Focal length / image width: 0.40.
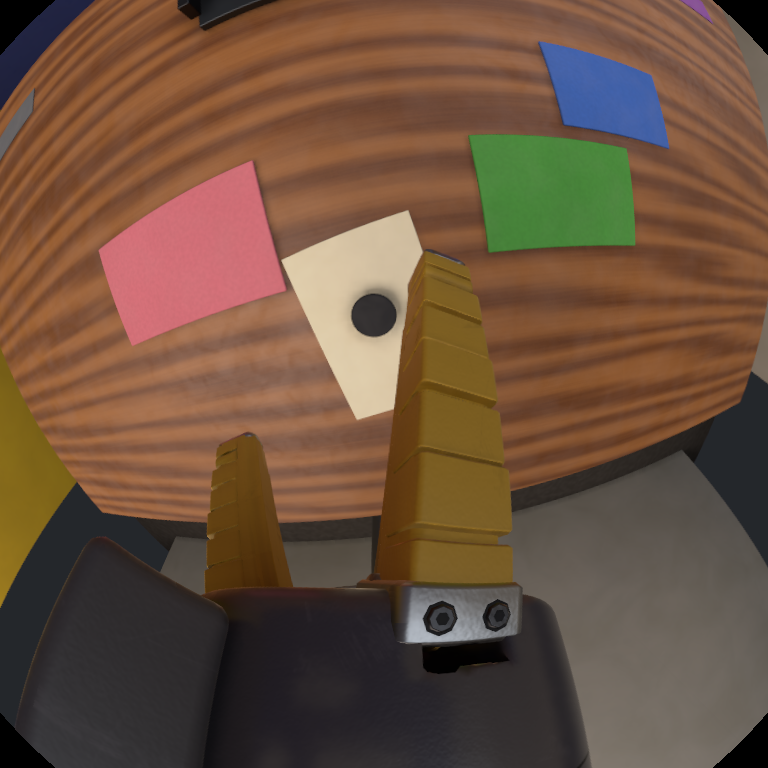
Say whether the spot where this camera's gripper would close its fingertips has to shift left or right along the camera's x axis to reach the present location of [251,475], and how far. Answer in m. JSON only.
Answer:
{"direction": "left", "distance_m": 0.050}

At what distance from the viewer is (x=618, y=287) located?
277 mm

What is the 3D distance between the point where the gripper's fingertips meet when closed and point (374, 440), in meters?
0.245

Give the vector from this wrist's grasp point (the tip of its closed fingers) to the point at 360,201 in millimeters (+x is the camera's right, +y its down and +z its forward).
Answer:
(-17, -184, 104)

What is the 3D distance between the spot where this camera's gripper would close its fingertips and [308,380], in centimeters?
21.2

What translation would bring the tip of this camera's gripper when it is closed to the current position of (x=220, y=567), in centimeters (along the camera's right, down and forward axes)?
(-4.6, 3.9, -6.7)

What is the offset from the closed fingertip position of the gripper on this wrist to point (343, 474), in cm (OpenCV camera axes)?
(-5.2, 10.9, 26.9)

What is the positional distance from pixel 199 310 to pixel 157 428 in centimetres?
22.4

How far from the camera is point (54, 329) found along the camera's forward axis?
28.1 centimetres

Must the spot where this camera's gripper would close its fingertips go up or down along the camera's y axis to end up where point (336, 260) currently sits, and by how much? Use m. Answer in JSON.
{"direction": "up", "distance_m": 0.134}

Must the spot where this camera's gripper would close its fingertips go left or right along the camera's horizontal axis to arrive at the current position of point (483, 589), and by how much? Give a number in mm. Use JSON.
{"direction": "right", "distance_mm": 18}

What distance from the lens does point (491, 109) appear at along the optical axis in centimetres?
19.3

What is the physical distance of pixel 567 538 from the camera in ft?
4.606

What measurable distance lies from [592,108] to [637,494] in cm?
220.3

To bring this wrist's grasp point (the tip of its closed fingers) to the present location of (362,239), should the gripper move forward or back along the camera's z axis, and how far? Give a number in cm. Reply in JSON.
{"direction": "forward", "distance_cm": 12.0}

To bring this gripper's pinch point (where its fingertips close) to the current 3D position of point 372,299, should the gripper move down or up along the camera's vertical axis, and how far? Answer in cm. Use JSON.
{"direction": "up", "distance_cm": 9.6}

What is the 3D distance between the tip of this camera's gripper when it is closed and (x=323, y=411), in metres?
0.227

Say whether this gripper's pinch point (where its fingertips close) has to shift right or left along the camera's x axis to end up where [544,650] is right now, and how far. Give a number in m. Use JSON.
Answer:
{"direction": "right", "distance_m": 0.029}

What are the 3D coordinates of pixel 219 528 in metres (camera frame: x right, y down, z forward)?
(-0.057, 0.050, 0.087)

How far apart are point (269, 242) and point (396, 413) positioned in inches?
10.25
